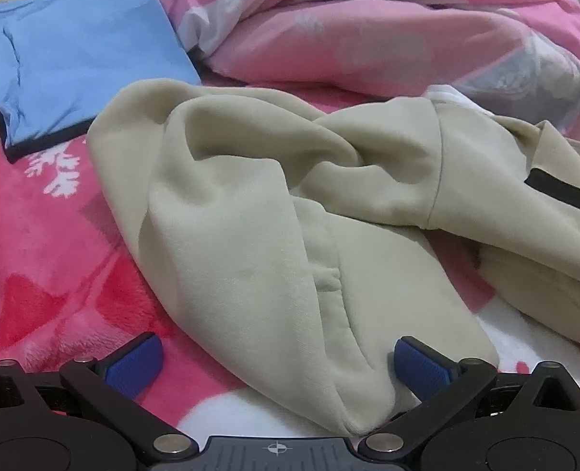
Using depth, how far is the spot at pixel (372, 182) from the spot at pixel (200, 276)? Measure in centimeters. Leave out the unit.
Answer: 10.8
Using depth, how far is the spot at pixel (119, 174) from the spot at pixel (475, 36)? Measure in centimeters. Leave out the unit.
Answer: 42.0
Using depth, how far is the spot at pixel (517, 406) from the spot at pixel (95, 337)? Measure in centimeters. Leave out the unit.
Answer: 15.1
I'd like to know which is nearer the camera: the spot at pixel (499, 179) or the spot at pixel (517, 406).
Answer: spot at pixel (517, 406)
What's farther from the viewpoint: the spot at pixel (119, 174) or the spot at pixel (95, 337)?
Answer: spot at pixel (119, 174)
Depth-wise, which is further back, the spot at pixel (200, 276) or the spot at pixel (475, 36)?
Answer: spot at pixel (475, 36)
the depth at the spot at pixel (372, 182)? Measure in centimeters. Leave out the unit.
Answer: 18.4
